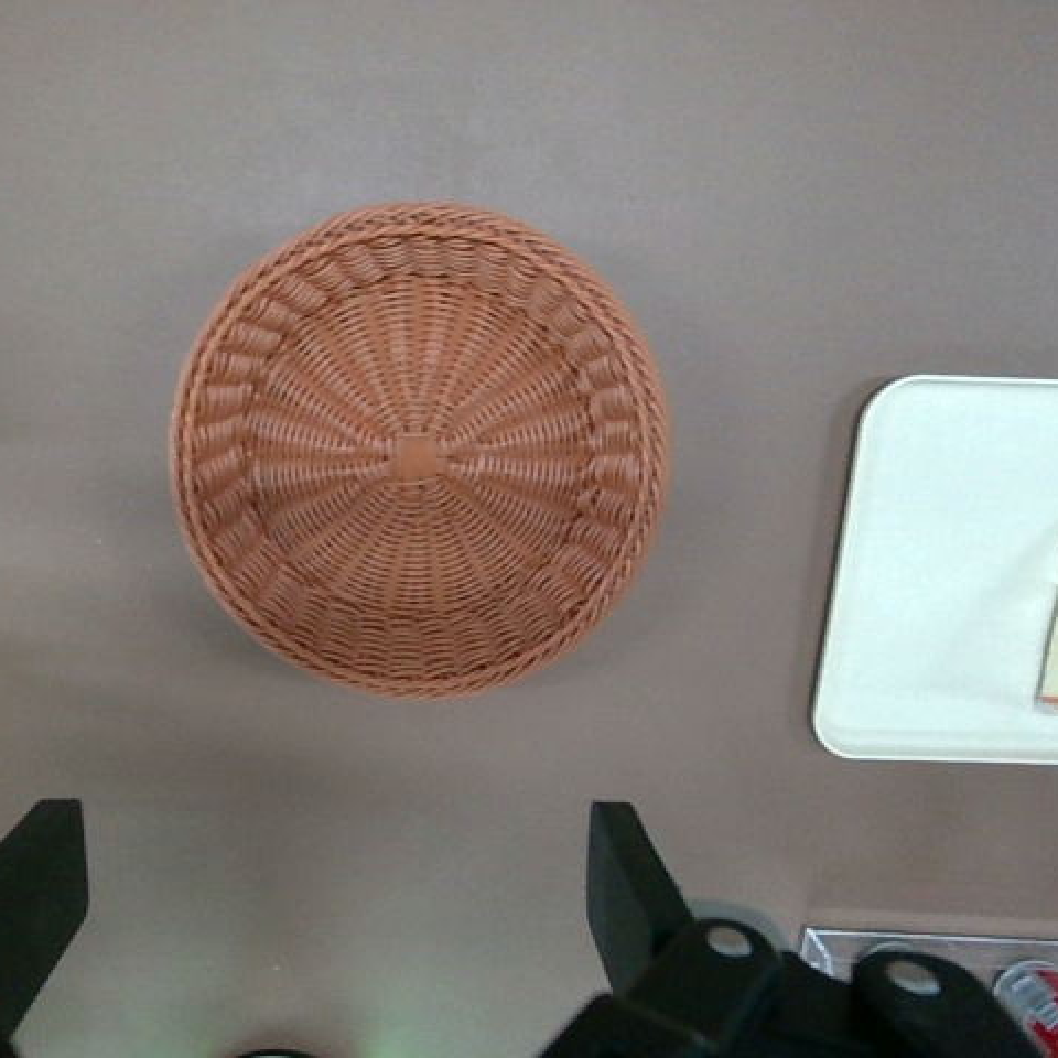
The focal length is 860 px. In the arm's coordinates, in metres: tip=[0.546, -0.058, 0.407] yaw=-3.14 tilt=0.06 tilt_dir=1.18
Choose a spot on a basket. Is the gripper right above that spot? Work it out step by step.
Basket: at (419, 446)
Where the gripper would land: (398, 486)
Offset right in the image ≈ 0.013 m
Offset up in the image ≈ 0.026 m
Image right, in the arm's axes = (cos(yaw), sin(yaw)) = (cos(-3.14), sin(-3.14)) = (-1.000, -0.002)
Image up, in the arm's axes = (-sin(yaw), cos(yaw)) = (0.002, -1.000)
Move = offset right × image right + offset up × image up = 0.013 × (-1.000, -0.002) + 0.026 × (0.002, -1.000) = (-0.013, -0.026) m
Target = tip + move = (0.546, -0.058) + (-0.013, -0.026) = (0.533, -0.084) m
Length of the move = √((-0.013)² + (-0.026)²) = 0.029 m
Lined up (within 0.02 m)? 0.029 ≥ 0.02, so no
